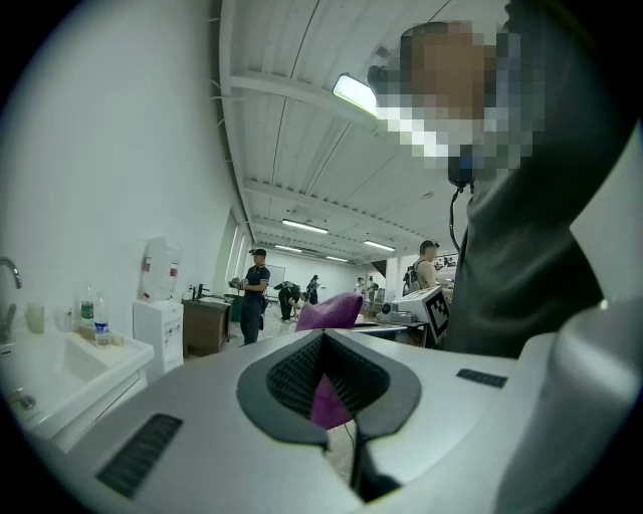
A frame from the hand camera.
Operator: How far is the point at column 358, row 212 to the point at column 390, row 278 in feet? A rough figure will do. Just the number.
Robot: 9
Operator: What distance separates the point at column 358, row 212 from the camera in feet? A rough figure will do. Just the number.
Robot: 11
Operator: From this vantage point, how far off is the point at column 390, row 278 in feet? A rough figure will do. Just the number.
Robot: 16
